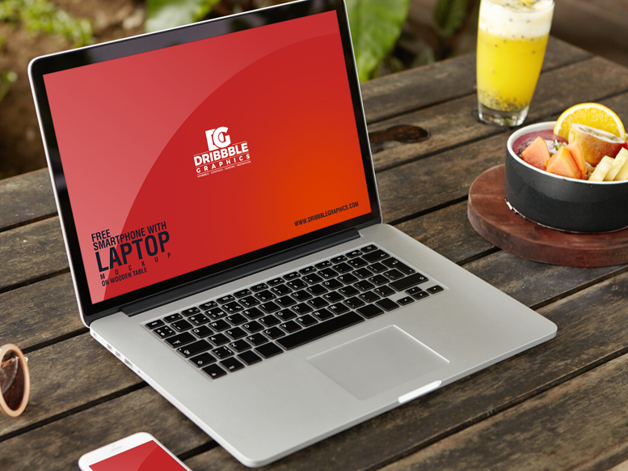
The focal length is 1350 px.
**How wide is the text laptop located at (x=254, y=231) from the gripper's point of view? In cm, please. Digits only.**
32

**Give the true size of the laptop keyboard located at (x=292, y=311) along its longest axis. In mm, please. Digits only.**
249

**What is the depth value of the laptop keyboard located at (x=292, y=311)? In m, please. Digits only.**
1.30

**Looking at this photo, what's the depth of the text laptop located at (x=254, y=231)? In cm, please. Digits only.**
136

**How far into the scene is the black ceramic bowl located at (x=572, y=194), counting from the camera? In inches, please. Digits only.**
55

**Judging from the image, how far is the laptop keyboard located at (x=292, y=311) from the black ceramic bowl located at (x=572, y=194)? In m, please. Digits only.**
0.33

